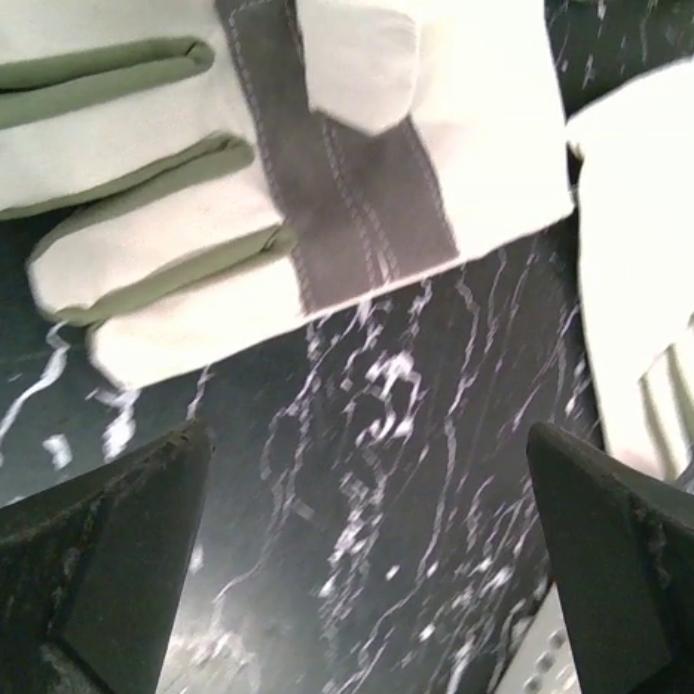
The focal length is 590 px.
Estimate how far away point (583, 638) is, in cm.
11.2
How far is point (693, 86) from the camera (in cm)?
34.2
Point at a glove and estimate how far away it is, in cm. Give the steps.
Pixel: (662, 357)
Endpoints: (633, 81), (674, 475)
Apparent size = √((674 - 633)² + (475 - 81)²) = 396 px
True size ≈ 25.4 cm
Depth = focal length × true size / apparent size = 590 × 25.4 / 396 = 37.8 cm
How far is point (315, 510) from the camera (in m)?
0.259
